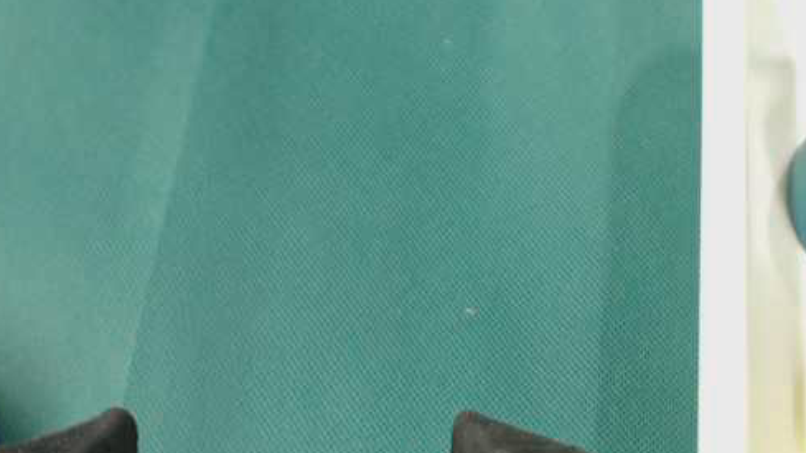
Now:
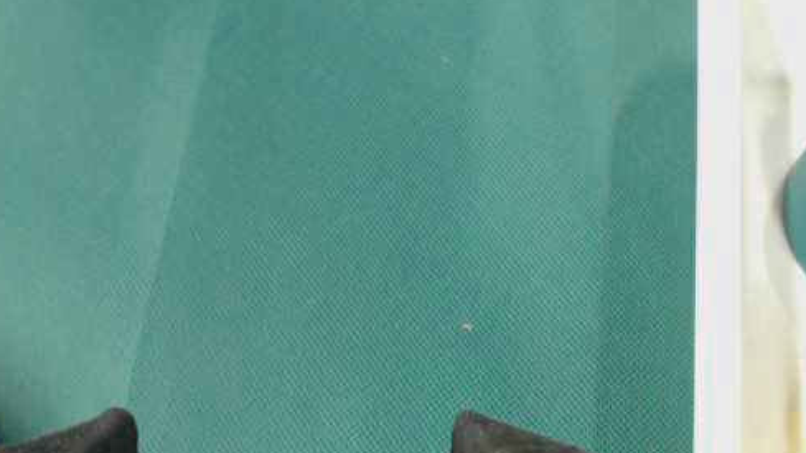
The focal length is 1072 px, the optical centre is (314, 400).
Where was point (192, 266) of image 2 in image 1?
[192, 251]
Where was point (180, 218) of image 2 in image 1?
[181, 203]
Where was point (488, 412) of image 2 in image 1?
[491, 402]
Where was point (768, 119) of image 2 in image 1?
[773, 104]
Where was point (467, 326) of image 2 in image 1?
[470, 311]
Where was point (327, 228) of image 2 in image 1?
[328, 213]
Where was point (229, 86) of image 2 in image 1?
[230, 70]
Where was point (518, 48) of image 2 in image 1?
[521, 32]
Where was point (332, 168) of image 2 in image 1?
[333, 153]
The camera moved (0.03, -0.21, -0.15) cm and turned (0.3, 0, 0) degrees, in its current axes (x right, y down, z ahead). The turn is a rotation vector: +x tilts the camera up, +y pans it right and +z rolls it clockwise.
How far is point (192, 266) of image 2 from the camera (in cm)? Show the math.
In image 1: (192, 251)
Lens distortion: small
Without the rotation = (192, 251) rotated by (-0.3, 0, 0) degrees = (192, 257)
Disparity in y = 257 − 266 = -9 px, too small to triangulate
Estimated depth ≈ 28.8 cm
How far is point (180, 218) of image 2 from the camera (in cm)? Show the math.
In image 1: (181, 203)
Lens distortion: small
Without the rotation = (181, 203) rotated by (-0.3, 0, 0) degrees = (181, 209)
Disparity in y = 209 − 218 = -9 px, too small to triangulate
Estimated depth ≈ 29.3 cm
